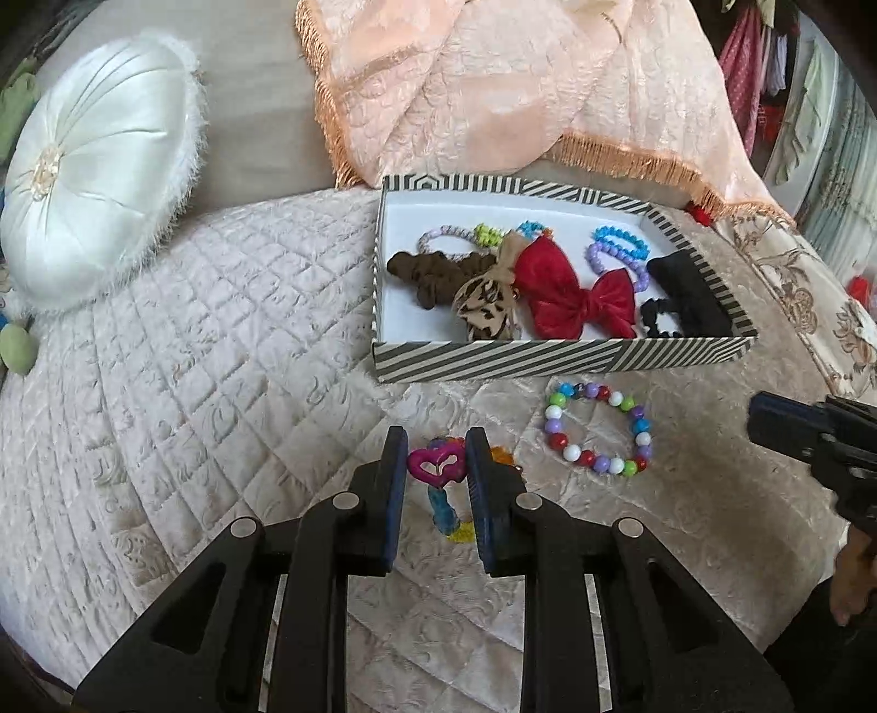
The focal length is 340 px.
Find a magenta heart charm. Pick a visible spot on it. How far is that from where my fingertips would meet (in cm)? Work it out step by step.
Where the fingertips would meet: pixel (434, 447), depth ≈ 13.1 cm
Magenta heart charm: pixel (449, 454), depth ≈ 11.3 cm
Forward = object depth - fingertip depth = 11.3 - 13.1 = -1.8 cm
Right of the fingertips ≈ 0.5 cm
Down from the fingertips ≈ -0.2 cm
Distance = √(forward² + right² + down²) = √((-1.8)² + 0.5² + (-0.2)²) = 1.9 cm
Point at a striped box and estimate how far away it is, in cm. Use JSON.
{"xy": [525, 357], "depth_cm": 18.5}
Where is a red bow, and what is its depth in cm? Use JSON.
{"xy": [562, 305], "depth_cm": 21.9}
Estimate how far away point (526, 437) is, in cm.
18.0
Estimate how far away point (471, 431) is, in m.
0.117
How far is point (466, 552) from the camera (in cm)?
13.9
